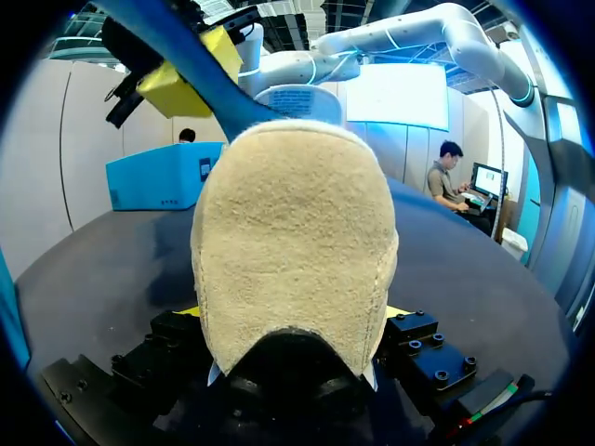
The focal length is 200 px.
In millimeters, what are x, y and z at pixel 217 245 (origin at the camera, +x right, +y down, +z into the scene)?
(-23, 5, 53)

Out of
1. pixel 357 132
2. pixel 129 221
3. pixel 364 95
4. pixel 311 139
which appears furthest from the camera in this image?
pixel 357 132

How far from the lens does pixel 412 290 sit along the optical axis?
0.158 m

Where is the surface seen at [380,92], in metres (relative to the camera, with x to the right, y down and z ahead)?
(0.815, -1.299, 1.429)

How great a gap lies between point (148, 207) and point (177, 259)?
11.08 inches

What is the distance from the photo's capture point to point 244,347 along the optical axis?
1.97 inches

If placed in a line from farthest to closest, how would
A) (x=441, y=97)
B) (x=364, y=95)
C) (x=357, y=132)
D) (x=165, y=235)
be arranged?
(x=357, y=132) > (x=364, y=95) > (x=441, y=97) > (x=165, y=235)

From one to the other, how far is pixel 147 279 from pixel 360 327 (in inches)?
8.29

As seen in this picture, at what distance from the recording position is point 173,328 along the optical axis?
0.185ft

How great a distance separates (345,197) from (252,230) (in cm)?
2.7

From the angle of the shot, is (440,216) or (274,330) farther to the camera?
(440,216)

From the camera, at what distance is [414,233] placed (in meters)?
0.275

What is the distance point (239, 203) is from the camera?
0.052 meters

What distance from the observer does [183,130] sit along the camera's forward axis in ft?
5.841

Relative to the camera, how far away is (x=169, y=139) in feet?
6.383

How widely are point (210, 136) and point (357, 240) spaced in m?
2.848

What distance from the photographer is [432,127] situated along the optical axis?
1236mm

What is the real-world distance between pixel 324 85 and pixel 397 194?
208.3 centimetres

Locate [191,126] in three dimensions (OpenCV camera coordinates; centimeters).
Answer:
(-136.9, -133.2, 208.6)

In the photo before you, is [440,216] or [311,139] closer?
[311,139]

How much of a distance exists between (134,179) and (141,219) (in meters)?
0.118

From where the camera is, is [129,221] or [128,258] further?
[129,221]

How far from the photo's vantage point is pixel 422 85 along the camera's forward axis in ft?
3.657
